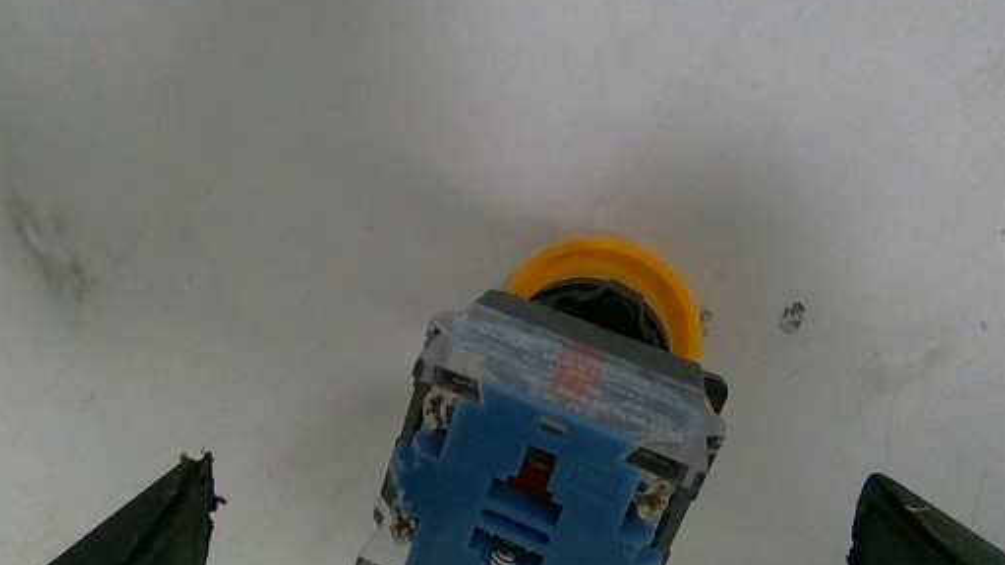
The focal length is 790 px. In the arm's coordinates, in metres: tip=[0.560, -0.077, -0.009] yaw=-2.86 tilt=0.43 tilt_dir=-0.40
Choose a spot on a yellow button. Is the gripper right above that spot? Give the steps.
Yellow button: at (549, 477)
Where the gripper would land: (522, 465)
Gap right in the image ≈ 0.006 m
Gap up in the image ≈ 0.005 m
Image right, in the arm's axes = (cos(yaw), sin(yaw)) = (cos(-2.86), sin(-2.86)) = (-0.961, -0.278)
Image up, in the arm's axes = (-sin(yaw), cos(yaw)) = (0.278, -0.961)
Move = gap right × image right + gap up × image up = 0.006 × (-0.961, -0.278) + 0.005 × (0.278, -0.961) = (-0.004, -0.006) m
Target = tip + move = (0.560, -0.077) + (-0.004, -0.006) = (0.556, -0.083) m
Length of the move = √((-0.004)² + (-0.006)²) = 0.007 m
Lined up (within 0.02 m)? 0.007 < 0.02, so yes
